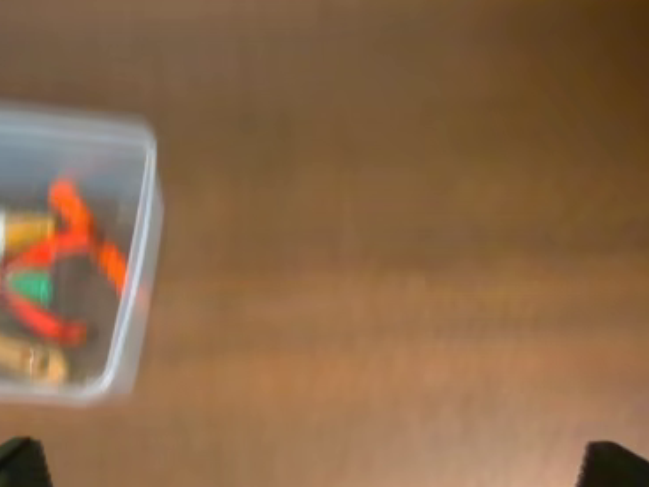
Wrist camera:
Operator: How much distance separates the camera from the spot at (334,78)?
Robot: 21.3 in.
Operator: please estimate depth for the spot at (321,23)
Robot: 22.2 in.
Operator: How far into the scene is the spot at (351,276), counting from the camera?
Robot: 18.5 in.
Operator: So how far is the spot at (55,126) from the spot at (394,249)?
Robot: 10.8 in.
